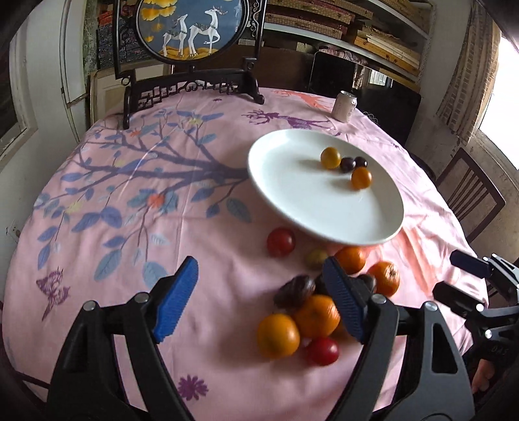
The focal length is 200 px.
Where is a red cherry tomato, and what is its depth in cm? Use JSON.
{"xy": [280, 240], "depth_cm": 20.0}
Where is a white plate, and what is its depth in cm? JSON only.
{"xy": [316, 198], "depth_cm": 27.4}
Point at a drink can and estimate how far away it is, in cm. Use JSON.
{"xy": [344, 104], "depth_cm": 49.0}
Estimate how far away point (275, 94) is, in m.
0.603
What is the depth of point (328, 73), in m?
0.988
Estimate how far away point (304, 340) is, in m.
0.150
